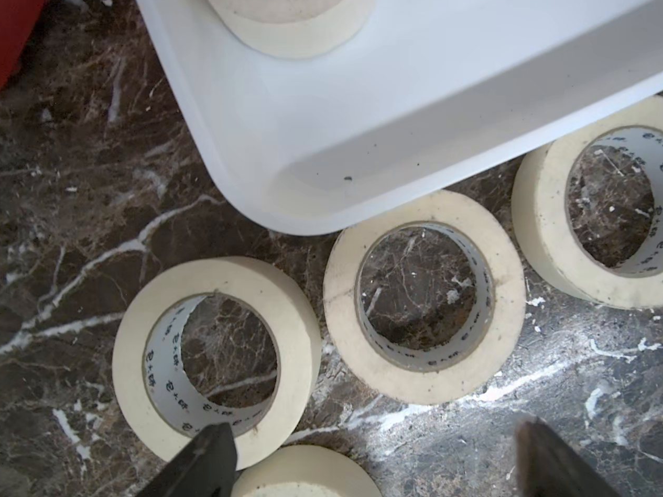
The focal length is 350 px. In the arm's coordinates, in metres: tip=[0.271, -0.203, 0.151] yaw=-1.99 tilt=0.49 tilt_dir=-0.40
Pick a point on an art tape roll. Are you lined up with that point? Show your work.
Art tape roll: pixel (164, 406)
Where the gripper would land: (377, 336)
Offset right in the picture ≈ -0.127 m
Offset up in the picture ≈ -0.038 m
Picture right, in the arm's axes = (cos(yaw), sin(yaw)) = (cos(-1.99), sin(-1.99)) = (-0.407, -0.913)
Picture up, in the arm's axes = (-sin(yaw), cos(yaw)) = (0.913, -0.407)
Move = offset right × picture right + offset up × picture up = -0.127 × (-0.407, -0.913) + (-0.038) × (0.913, -0.407) = (0.017, 0.131) m
Goal = tip + move = (0.271, -0.203) + (0.017, 0.131) = (0.288, -0.072) m
Distance to move = √(0.017² + 0.131²) = 0.132 m
Lined up (within 0.02 m)? 0.132 ≥ 0.02, so no
